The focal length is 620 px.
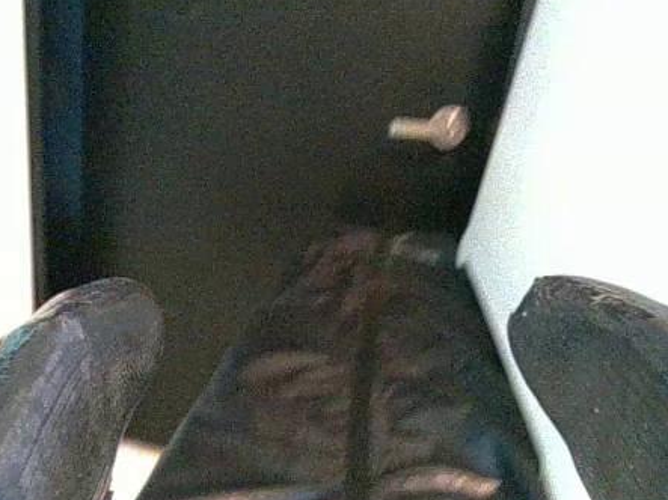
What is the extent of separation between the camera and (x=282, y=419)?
16.25 inches

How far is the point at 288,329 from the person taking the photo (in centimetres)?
55.6

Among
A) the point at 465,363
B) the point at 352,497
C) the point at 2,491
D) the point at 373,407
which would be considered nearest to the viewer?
the point at 2,491

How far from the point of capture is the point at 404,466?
1.257ft

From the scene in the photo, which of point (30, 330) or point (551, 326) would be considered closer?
point (30, 330)

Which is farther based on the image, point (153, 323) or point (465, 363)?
point (465, 363)

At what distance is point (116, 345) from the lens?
82 millimetres

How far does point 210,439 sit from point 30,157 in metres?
0.852

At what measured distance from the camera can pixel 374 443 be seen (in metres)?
0.403

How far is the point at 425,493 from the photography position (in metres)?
0.361

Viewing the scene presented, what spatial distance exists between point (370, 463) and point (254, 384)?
0.113 metres

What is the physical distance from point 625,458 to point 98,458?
0.067m

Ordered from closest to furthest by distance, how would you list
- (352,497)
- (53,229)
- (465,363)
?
(352,497)
(465,363)
(53,229)

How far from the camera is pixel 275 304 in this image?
603 millimetres

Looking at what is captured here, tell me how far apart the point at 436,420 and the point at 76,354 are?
1.319ft

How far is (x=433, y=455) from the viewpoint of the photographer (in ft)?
1.309

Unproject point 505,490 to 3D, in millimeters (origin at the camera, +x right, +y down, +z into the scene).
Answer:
(107, 150, 376)

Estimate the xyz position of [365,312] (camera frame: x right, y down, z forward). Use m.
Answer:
(0.032, 0.065, 0.621)

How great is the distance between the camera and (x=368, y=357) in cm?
52.5

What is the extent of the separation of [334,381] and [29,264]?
836mm

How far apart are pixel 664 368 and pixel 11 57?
3.740ft

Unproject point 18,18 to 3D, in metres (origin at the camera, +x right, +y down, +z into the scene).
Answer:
(-0.522, -0.384, 0.970)

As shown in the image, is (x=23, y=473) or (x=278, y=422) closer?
(x=23, y=473)
